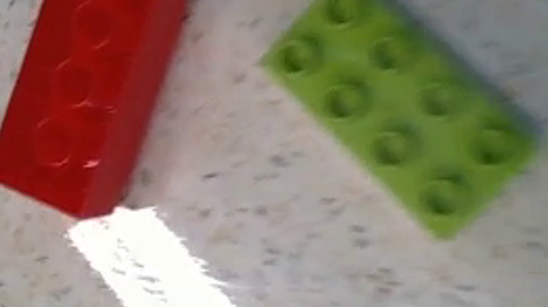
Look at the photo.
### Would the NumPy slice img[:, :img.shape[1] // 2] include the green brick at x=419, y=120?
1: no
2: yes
1

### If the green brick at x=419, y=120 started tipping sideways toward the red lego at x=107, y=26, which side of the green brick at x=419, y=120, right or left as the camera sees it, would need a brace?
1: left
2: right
1

